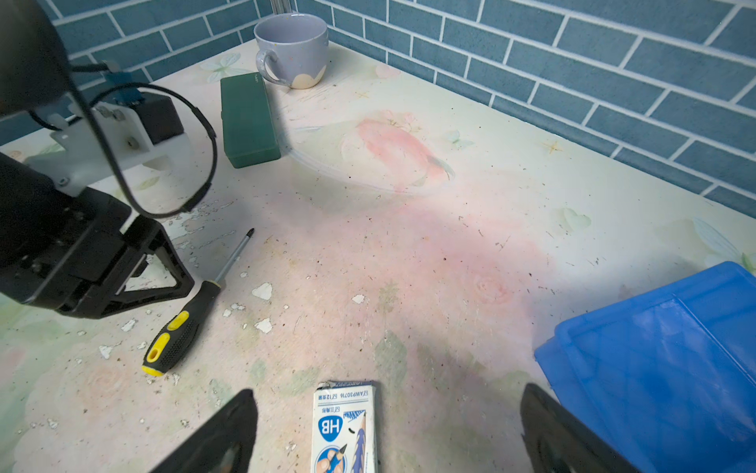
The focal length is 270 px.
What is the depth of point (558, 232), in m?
0.332
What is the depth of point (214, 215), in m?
0.333
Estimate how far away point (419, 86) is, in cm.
49.4
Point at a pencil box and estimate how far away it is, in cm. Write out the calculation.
Position in the image: (346, 429)
Opposite edges: (312, 428), (375, 428)
Size in pixels = 375 - 312 = 63 px
Real size: about 4.8 cm
Distance from the camera = focal length * real size / size in pixels = 270 * 4.8 / 63 = 20.6 cm
